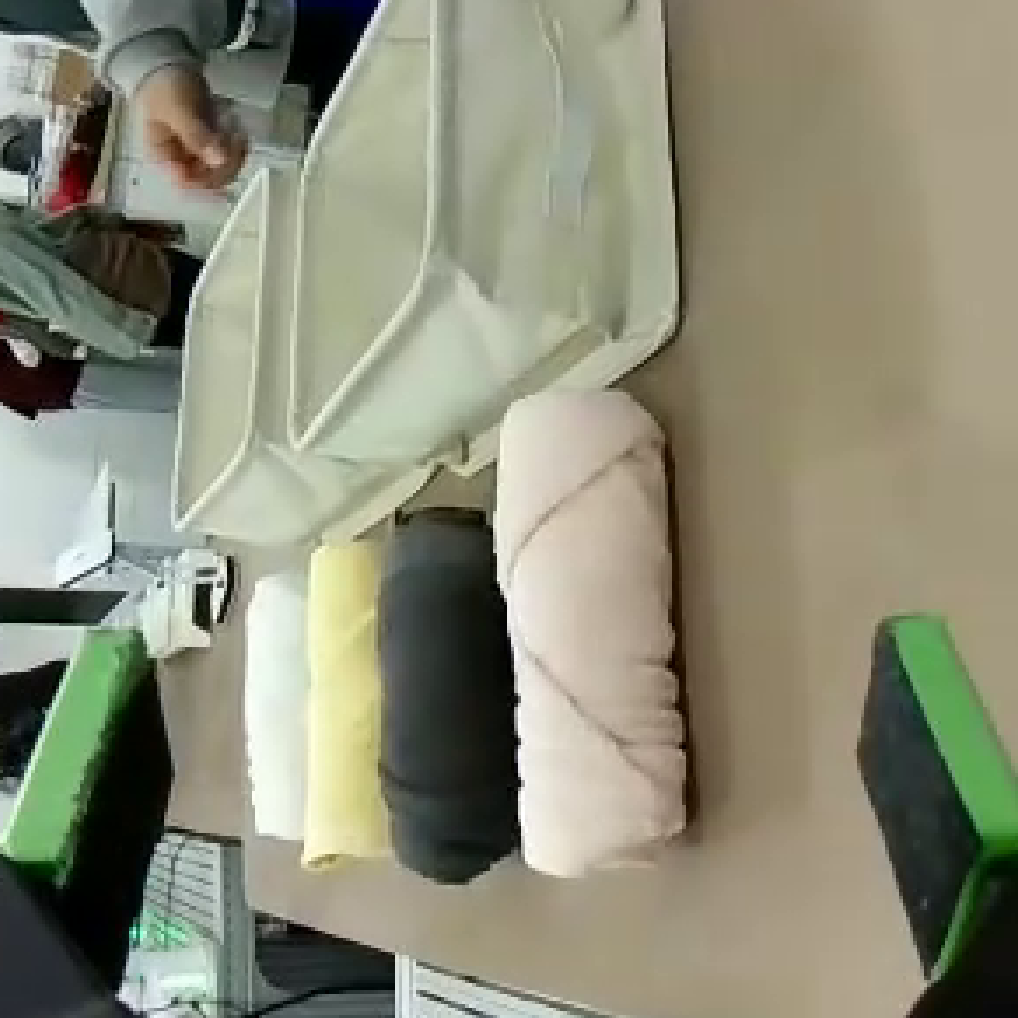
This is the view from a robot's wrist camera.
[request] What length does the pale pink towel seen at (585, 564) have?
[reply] 21.0 centimetres
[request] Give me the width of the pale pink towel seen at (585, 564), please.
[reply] 6.9 centimetres
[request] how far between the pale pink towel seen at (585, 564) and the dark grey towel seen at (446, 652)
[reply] 15.7 centimetres
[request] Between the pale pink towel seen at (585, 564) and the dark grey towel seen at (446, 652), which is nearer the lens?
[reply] the pale pink towel
